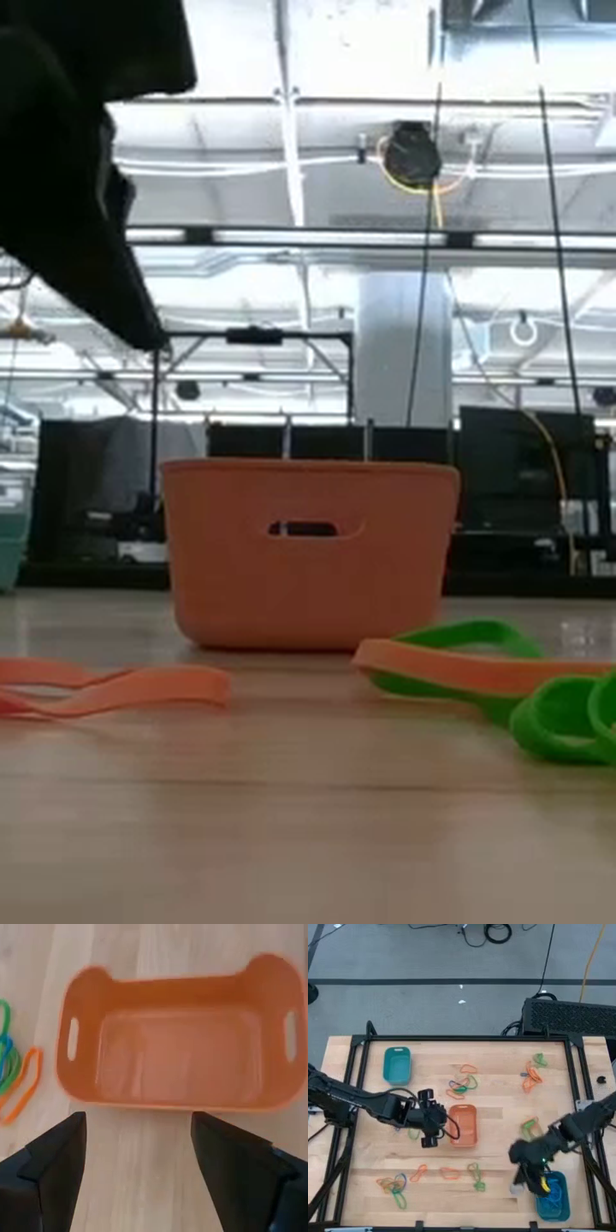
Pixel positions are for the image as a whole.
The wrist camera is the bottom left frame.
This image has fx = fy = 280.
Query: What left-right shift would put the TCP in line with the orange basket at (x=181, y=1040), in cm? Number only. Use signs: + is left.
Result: -4.5
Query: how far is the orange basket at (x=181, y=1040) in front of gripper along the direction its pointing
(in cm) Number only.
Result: 13.0
